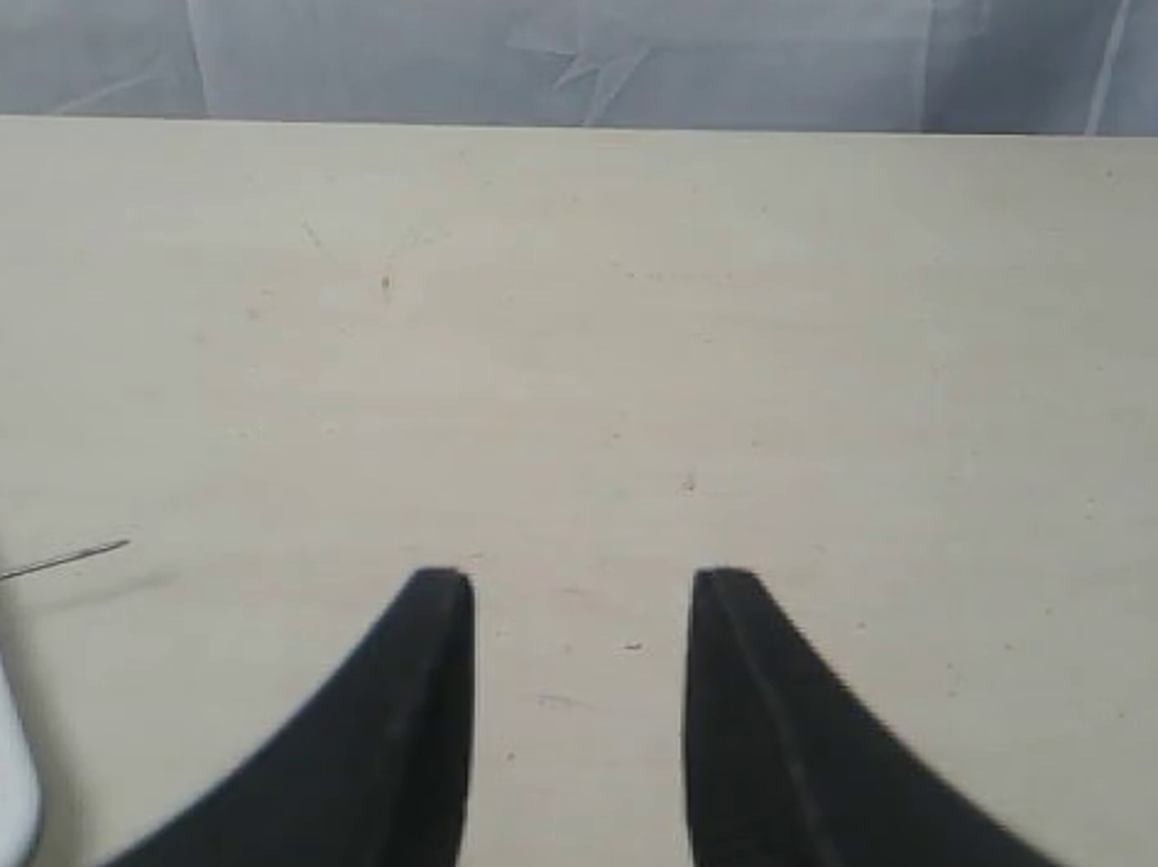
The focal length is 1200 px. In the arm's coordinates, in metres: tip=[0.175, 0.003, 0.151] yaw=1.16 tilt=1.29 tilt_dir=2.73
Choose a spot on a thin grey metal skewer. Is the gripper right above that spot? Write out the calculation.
Thin grey metal skewer: at (69, 557)
Where the gripper would land: below the image
Error right in the image ≈ -0.162 m
Error up in the image ≈ 0.192 m
Image right, in the arm's axes = (cos(yaw), sin(yaw)) = (cos(1.16), sin(1.16)) = (0.399, 0.917)
Image up, in the arm's axes = (-sin(yaw), cos(yaw)) = (-0.917, 0.399)
Move = error right × image right + error up × image up = -0.162 × (0.399, 0.917) + 0.192 × (-0.917, 0.399) = (-0.241, -0.072) m
Goal = tip + move = (0.175, 0.003) + (-0.241, -0.072) = (-0.066, -0.069) m
Length of the move = √((-0.241)² + (-0.072)²) = 0.252 m
Lined up (within 0.02 m)? 0.252 ≥ 0.02, so no
